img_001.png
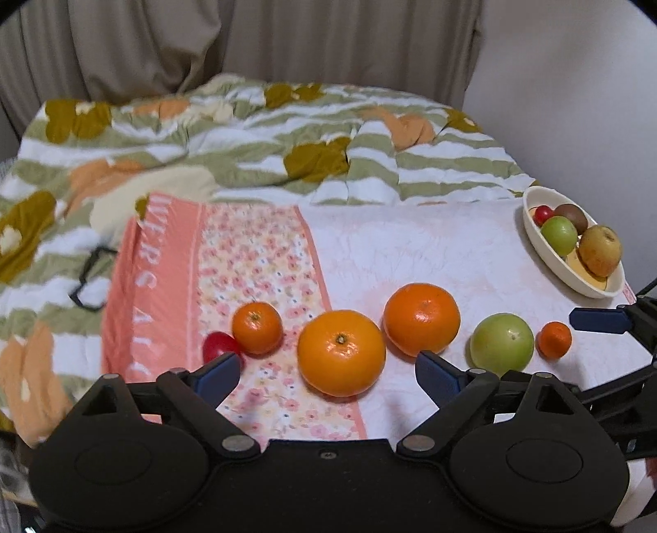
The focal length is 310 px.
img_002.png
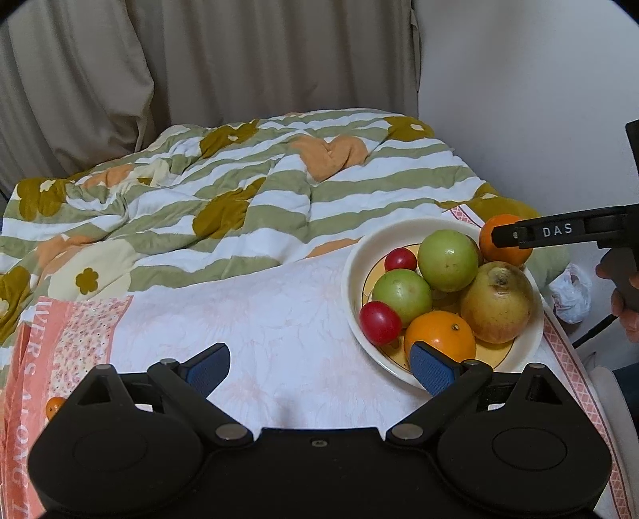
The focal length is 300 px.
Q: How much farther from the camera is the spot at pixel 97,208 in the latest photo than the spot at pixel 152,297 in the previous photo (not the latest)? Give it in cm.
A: 47.6
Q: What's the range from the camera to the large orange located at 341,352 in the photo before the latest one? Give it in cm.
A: 18.3
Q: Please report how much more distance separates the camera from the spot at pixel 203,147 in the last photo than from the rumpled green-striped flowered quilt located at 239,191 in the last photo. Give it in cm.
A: 17.6
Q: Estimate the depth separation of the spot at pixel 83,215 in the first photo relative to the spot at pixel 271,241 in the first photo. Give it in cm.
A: 19.4
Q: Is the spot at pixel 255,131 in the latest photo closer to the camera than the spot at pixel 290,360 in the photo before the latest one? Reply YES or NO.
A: NO
